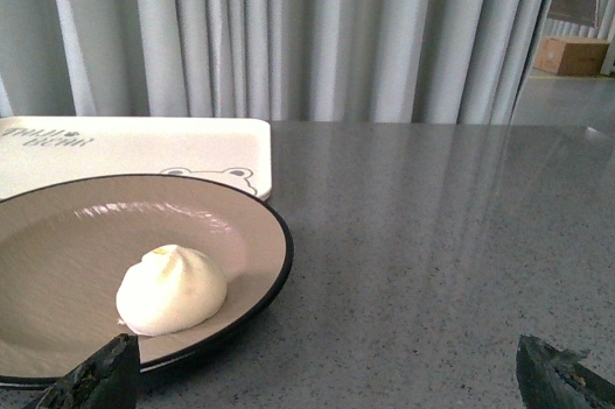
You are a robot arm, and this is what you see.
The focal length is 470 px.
To get my fingers lined up with the round taupe-beige plate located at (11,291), which way and how far do I move sideways?
A) right 0.17 m
B) left 0.17 m
Answer:
B) left 0.17 m
Would a 0.2 m advance of the TCP along its approach vector fall short of the round taupe-beige plate?
A) No
B) Yes
Answer:
A) No
